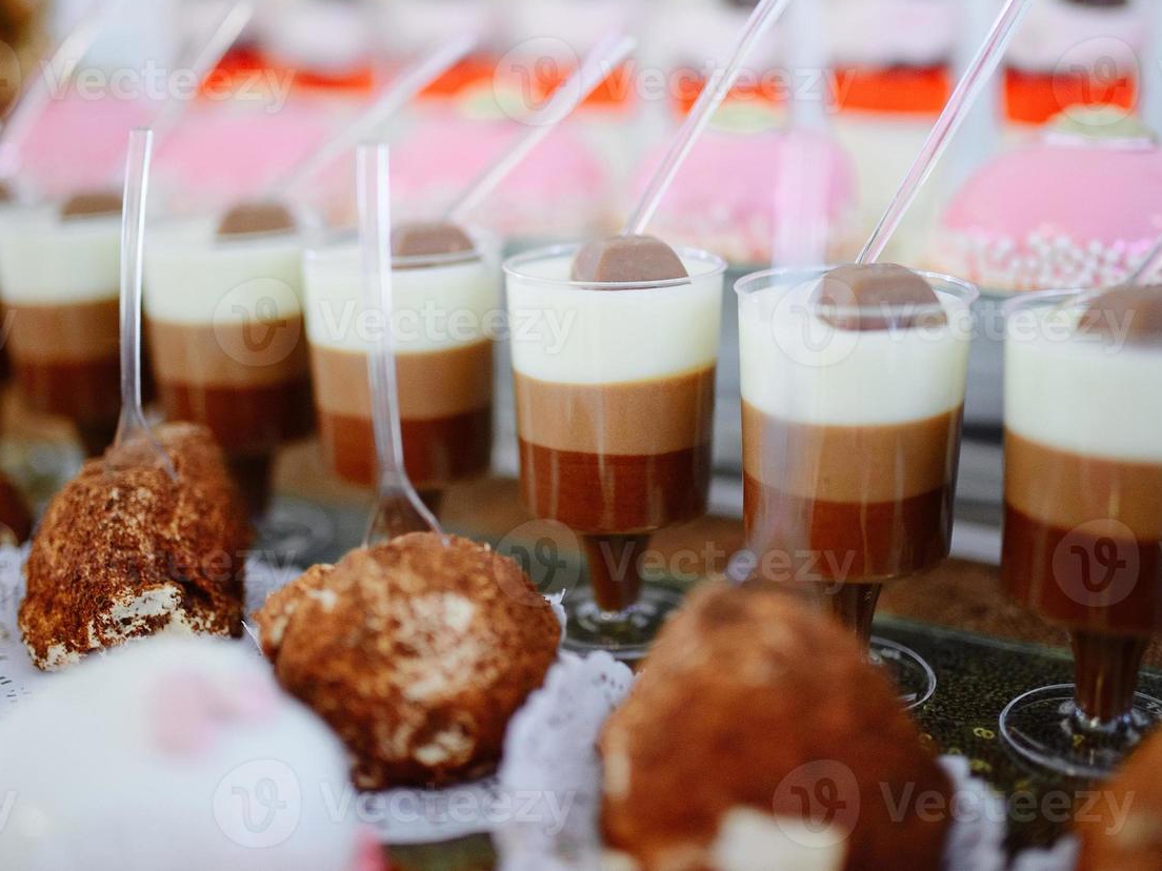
### Quick one: depth of the pink glazed mini cake at 1077,213?
0.406 m.

### How much distance separates the camera from the clear plastic spoon at 381,361?
0.377 m.

### Next: the spot at pixel 77,353 or the layered dessert in plastic cup at 1113,500, which is closer to the camera?
The layered dessert in plastic cup at 1113,500.

